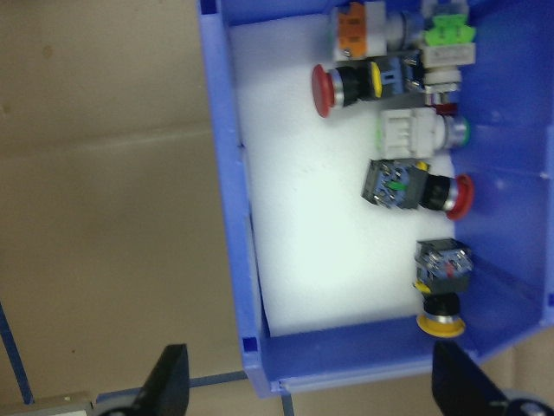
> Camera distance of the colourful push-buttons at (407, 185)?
Approx. 30.7 cm
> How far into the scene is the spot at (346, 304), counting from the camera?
Approx. 36.2 cm
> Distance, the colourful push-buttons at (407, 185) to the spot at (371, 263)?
Approx. 8.4 cm
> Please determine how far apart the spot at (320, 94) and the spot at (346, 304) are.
Approx. 18.7 cm
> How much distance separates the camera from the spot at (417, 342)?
Approx. 33.5 cm
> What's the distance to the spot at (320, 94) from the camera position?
Approx. 28.9 cm
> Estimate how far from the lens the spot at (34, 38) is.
Approx. 31.4 cm
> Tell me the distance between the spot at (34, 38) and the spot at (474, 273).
Approx. 39.8 cm
